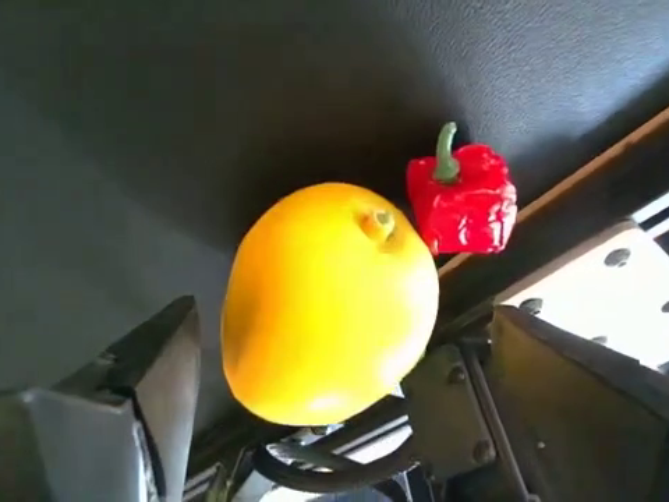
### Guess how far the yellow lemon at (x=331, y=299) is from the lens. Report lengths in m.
0.100 m from the camera.

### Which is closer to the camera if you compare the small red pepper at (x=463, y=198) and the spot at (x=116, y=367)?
The spot at (x=116, y=367).

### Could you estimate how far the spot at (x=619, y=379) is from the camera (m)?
I'd say 0.066 m.

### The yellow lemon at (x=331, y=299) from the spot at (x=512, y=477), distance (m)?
Best guess: 0.092 m.

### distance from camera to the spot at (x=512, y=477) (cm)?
It's 14.1 cm away.

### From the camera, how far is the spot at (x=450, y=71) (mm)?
Somewhere near 104 mm.

